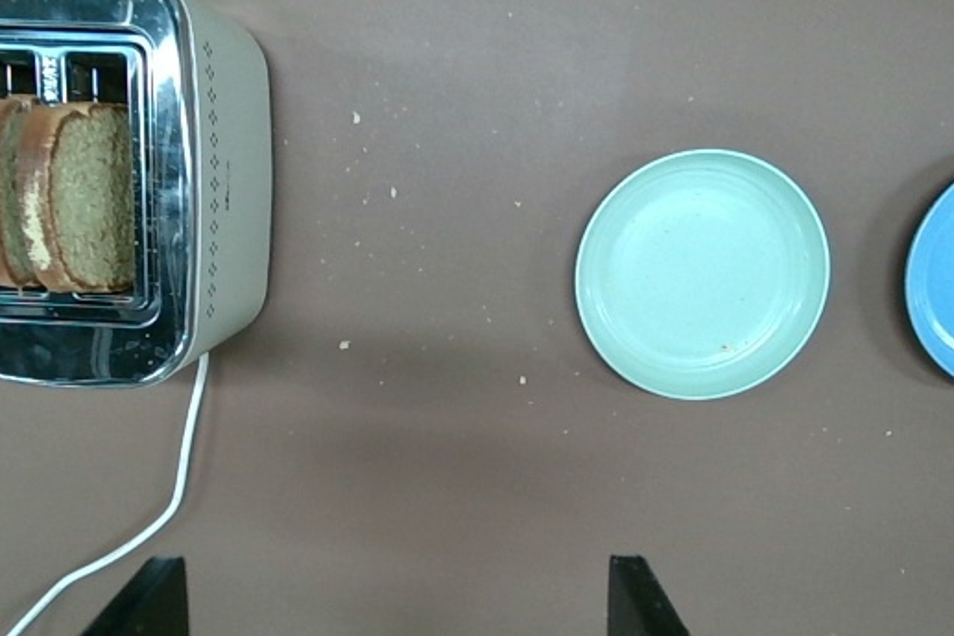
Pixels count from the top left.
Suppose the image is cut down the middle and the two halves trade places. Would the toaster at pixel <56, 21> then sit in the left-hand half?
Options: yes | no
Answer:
no
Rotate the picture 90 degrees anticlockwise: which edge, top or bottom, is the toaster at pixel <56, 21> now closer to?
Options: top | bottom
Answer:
bottom
